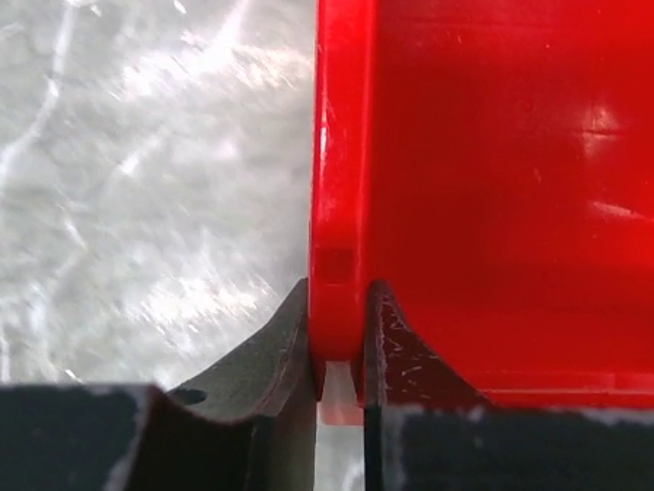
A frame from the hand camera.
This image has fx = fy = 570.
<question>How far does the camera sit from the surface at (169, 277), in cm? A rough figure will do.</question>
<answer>That's 19 centimetres.</answer>
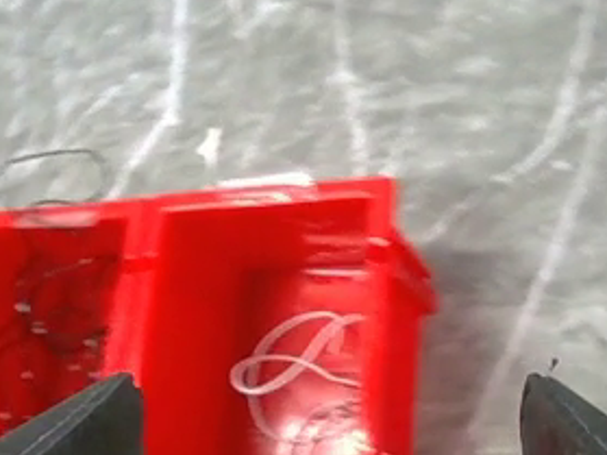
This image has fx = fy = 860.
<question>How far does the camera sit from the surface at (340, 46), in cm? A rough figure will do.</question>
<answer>That's 49 centimetres.</answer>
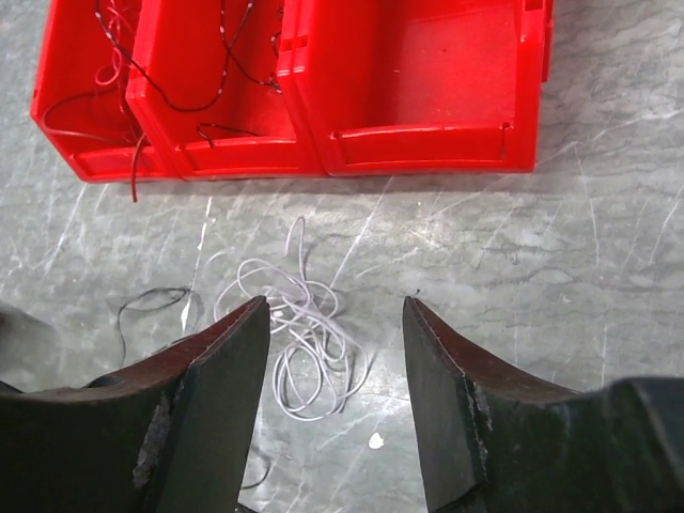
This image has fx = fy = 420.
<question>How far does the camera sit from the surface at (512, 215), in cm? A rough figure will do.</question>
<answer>That's 24 centimetres.</answer>
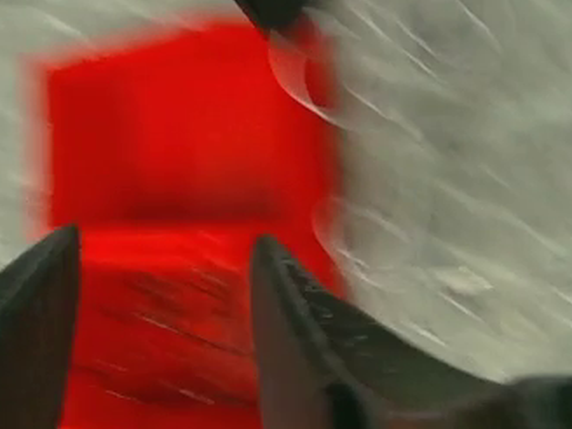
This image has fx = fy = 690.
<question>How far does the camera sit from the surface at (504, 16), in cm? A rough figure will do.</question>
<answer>That's 37 centimetres.</answer>
